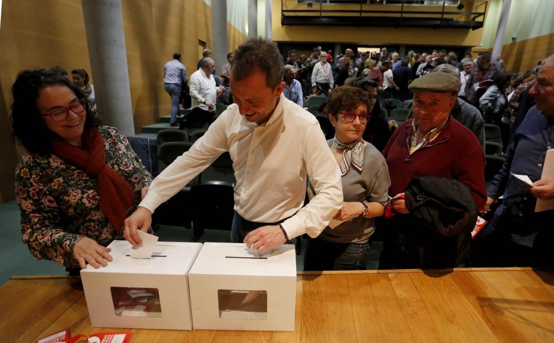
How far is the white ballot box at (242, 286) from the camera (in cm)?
101.6
